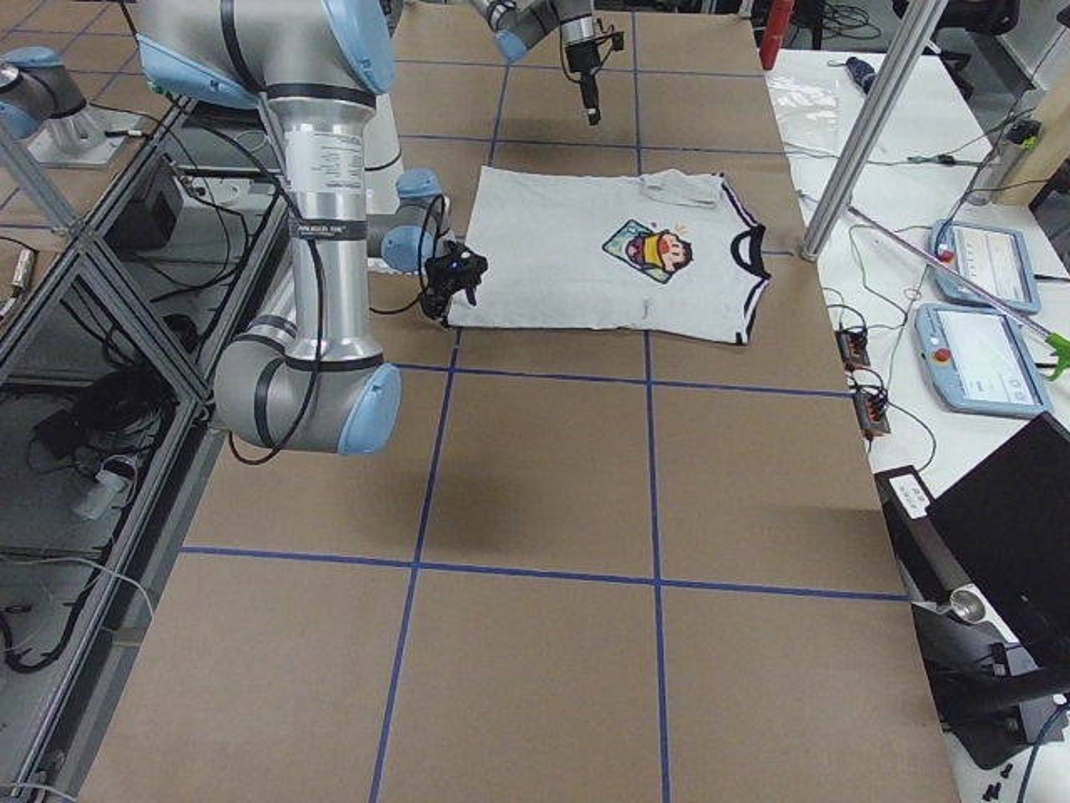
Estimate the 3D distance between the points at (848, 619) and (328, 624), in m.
0.818
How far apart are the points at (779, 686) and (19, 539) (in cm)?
207.2
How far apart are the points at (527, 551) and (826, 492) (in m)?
0.544
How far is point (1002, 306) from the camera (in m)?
1.437
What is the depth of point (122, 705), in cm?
90.6
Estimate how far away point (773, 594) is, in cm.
99.7
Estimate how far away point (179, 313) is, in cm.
228.4
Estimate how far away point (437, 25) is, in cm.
208.5
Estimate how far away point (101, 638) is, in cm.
174.8
